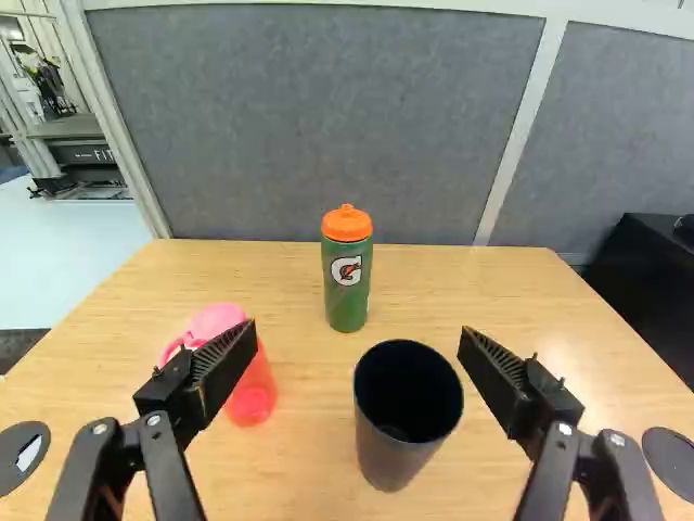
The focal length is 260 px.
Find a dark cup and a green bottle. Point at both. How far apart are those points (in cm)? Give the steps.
Dark cup: at (408, 390), depth ≈ 28.4 cm
Green bottle: at (345, 239), depth ≈ 34.1 cm
Gap in the image plane ≈ 18.8 cm
Depth gap = 34.1 - 28.4 = 5.7 cm
Straight-line distance = √(gap in the image plane² + depth gap²) = √(18.8² + 5.7²) = 19.6 cm
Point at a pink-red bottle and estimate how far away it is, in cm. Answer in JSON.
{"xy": [249, 406], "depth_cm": 31.3}
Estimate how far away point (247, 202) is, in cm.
65.0
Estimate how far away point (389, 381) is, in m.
0.28
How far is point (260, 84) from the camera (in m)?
0.50
